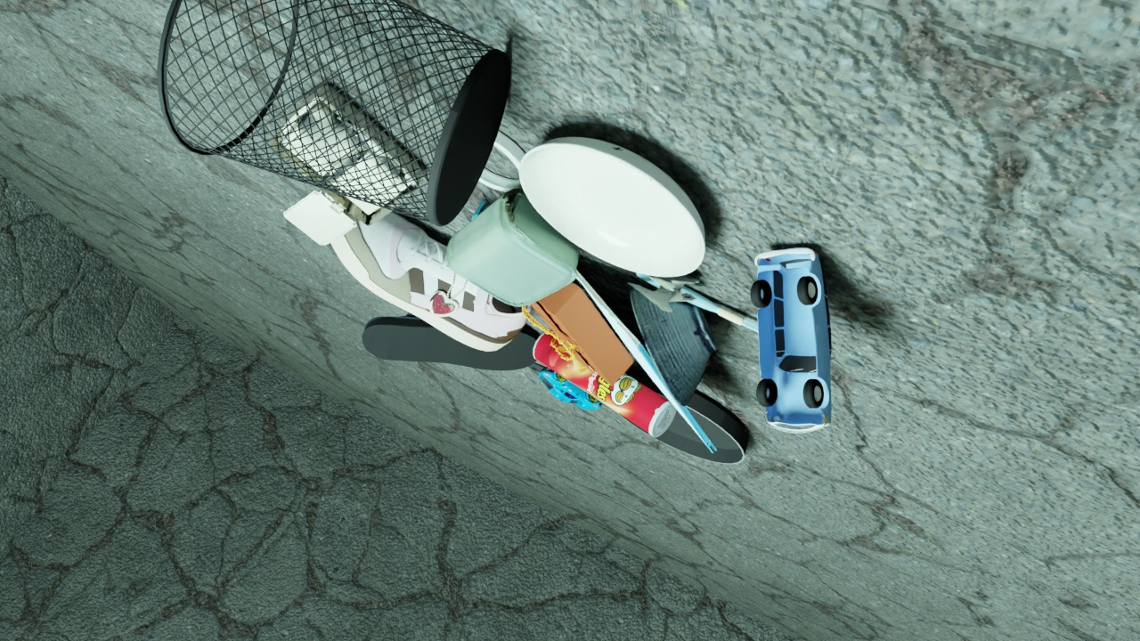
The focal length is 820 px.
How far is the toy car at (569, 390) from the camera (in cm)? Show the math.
Edge pixels: (539, 372), (595, 410)
Actual span across the view: about 10.2 cm
Apparent span = sqrt((595 - 539)^2 + (410 - 372)^2) = 68 px
Distance from the camera = focal length * actual span / apparent span = 820 * 10.2 / 68 = 123.0 cm
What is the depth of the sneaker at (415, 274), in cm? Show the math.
Edge pixels: (352, 228), (507, 343)
Actual span across the view: about 24.8 cm
Apparent span = sqrt((507 - 352)^2 + (343 - 228)^2) = 193 px
Distance from the camera = focal length * actual span / apparent span = 820 * 24.8 / 193 = 105.4 cm
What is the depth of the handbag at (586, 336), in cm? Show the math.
Edge pixels: (547, 296), (628, 370)
Actual span across the view: about 13.7 cm
Apparent span = sqrt((628 - 547)^2 + (370 - 296)^2) = 110 px
Distance from the camera = focal length * actual span / apparent span = 820 * 13.7 / 110 = 102.1 cm
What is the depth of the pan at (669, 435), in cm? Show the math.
Edge pixels: (539, 376), (745, 451)
Actual span across the view: about 32.4 cm
Apparent span = sqrt((745 - 539)^2 + (451 - 376)^2) = 219 px
Distance from the camera = focal length * actual span / apparent span = 820 * 32.4 / 219 = 121.3 cm
